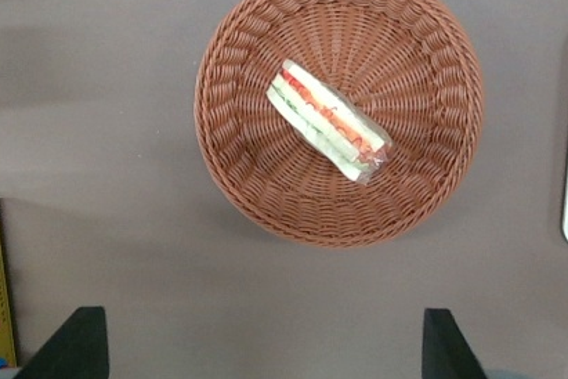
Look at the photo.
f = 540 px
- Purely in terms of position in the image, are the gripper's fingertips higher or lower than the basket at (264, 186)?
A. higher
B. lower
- B. lower
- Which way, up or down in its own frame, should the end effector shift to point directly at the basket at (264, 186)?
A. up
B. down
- B. down
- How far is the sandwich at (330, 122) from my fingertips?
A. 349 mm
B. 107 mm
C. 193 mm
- A. 349 mm
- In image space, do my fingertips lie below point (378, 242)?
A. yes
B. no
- A. yes
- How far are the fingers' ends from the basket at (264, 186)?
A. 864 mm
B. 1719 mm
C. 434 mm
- C. 434 mm
